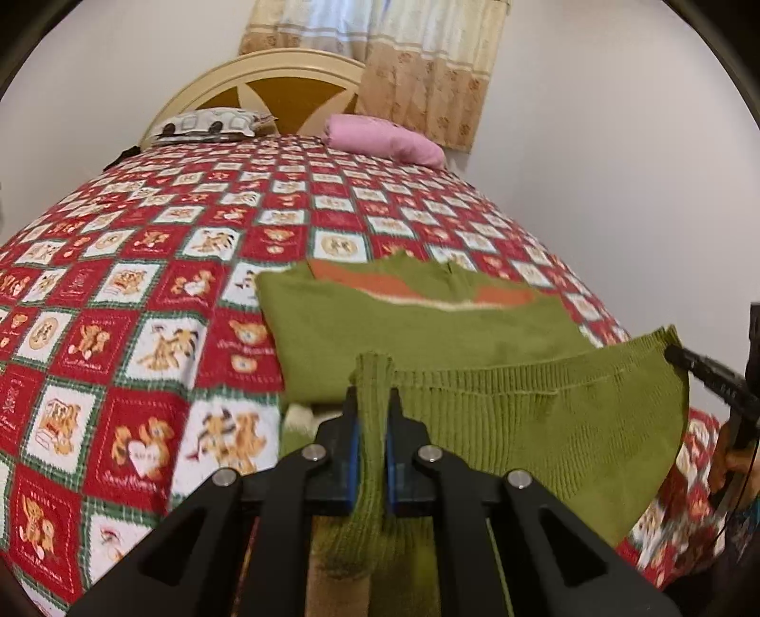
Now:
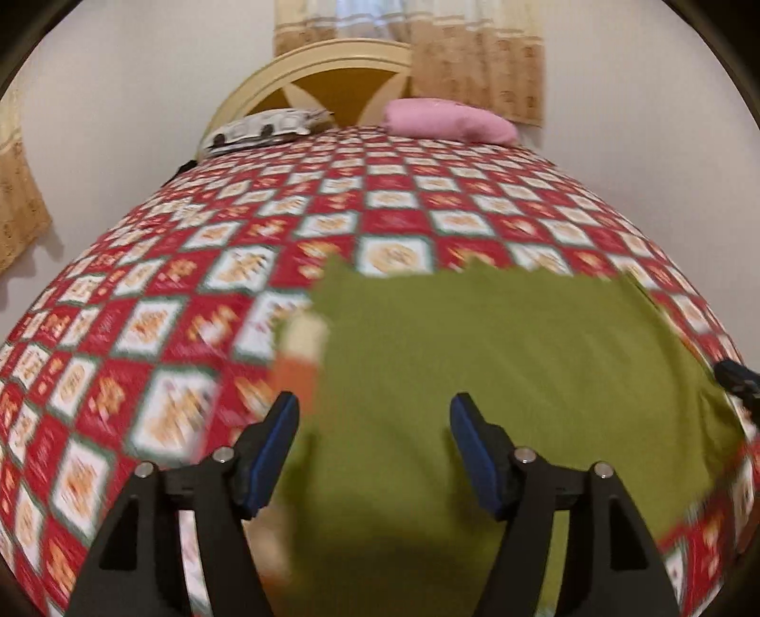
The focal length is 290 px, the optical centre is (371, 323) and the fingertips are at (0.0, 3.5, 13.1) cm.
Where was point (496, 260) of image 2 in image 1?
[418, 256]
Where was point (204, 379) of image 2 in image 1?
[193, 322]
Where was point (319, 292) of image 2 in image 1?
[284, 265]
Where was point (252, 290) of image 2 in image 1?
[224, 259]
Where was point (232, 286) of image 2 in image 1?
[206, 255]
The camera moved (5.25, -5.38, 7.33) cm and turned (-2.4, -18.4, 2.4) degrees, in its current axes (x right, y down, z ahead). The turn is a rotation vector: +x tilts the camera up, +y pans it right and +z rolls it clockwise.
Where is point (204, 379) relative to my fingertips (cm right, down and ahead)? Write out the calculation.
Same point in image 1: (193, 322)
Lens distortion: noticeable, but triangulation still works here
Corrected for the turn = (193, 322) rotated by (2.4, 18.4, -2.4) degrees = (303, 315)
Parallax in x = 303 - 204 = 99 px
Pixels from centre = 303 - 371 = -68 px
Depth = (focal length * move right - pixels from centre * move ahead) / parallax = (290 * 5.25 - (-68) * 7.33) / 99 = (1522.5 - (-498.44)) / 99 = 2020.94 / 99 = 20.4 cm
Right of the camera ≈ -13.4 cm
Down from the camera ≈ 4.6 cm
Offset = (right, down, depth) - fingertips = (-13.4, 4.6, 20.4) - (0.0, 3.5, 13.1) = (-13.4, 1.1, 7.3) cm
Would closing now pinch that exact spot? no
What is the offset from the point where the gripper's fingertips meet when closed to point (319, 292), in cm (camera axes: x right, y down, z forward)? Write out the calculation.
Same point in image 1: (284, 265)
Lens distortion: small
Corrected for the turn = (284, 265) rotated by (2.4, 18.4, -2.4) degrees = (377, 257)
Parallax in x = 377 - 319 = 58 px
Pixels from centre = 377 - 371 = 6 px
Depth = (focal length * move right - pixels from centre * move ahead) / parallax = (290 * 5.25 - 6 * 7.33) / 58 = (1522.5 - 43.98) / 58 = 1478.52 / 58 = 25.5 cm
Right of the camera = (x - centre x) * depth / focal length = (319 - 371) * 25.5 / 290 = -4.6 cm
Down from the camera = (y - centre y) * depth / focal length = (292 - 323) * 25.5 / 290 = -2.7 cm
Offset = (right, down, depth) - fingertips = (-4.6, -2.7, 25.5) - (0.0, 3.5, 13.1) = (-4.6, -6.2, 12.4) cm
Would closing now pinch that exact spot? no
